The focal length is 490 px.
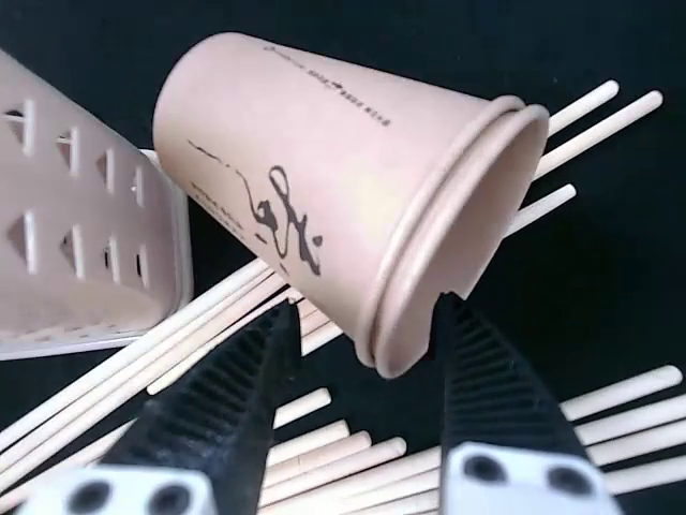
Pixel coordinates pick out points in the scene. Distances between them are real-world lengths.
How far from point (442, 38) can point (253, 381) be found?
0.470ft

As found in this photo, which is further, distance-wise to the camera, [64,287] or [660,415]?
[660,415]

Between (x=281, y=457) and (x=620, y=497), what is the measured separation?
4.18 inches

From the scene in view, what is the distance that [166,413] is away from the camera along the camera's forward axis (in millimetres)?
92

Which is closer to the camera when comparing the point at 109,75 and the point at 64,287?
the point at 64,287

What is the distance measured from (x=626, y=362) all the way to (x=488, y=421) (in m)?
0.090

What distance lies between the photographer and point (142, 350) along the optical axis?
0.585 ft

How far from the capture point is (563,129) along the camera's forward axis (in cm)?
16.7

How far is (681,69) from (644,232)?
0.057 m

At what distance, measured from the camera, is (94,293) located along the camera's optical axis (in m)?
0.129

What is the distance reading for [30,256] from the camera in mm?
108

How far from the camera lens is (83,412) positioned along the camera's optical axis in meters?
0.181

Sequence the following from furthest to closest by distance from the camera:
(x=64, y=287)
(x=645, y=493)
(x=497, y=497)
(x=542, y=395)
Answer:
(x=645, y=493), (x=64, y=287), (x=542, y=395), (x=497, y=497)

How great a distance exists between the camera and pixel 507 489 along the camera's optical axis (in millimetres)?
73

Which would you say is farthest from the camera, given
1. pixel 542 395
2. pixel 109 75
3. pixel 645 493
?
pixel 109 75

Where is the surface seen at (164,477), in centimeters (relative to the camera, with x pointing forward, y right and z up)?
(7.6, -2.7, -3.5)

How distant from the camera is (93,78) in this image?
208 millimetres

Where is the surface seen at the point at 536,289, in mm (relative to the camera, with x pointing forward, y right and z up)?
(161, 66, -12)

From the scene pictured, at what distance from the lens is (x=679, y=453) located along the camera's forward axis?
145mm

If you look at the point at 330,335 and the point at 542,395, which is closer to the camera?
the point at 542,395

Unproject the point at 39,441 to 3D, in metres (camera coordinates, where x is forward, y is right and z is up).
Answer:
(0.183, -0.112, -0.071)

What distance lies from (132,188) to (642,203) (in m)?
0.163

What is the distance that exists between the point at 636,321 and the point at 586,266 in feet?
0.072
